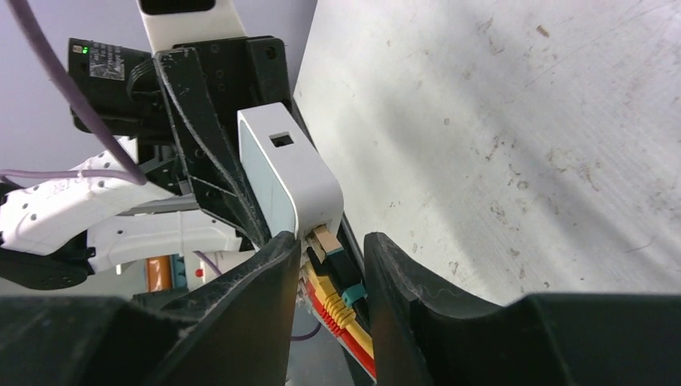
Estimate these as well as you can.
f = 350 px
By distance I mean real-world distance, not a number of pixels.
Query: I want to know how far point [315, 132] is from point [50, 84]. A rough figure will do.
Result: 17 in
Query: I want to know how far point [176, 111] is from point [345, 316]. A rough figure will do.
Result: 6 in
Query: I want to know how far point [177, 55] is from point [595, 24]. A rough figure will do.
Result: 10 in
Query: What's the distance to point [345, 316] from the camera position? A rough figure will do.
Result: 6 in
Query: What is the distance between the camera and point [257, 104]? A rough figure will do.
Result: 9 in
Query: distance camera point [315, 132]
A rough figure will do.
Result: 25 in
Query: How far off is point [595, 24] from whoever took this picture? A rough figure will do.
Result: 9 in
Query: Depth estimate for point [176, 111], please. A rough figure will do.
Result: 8 in
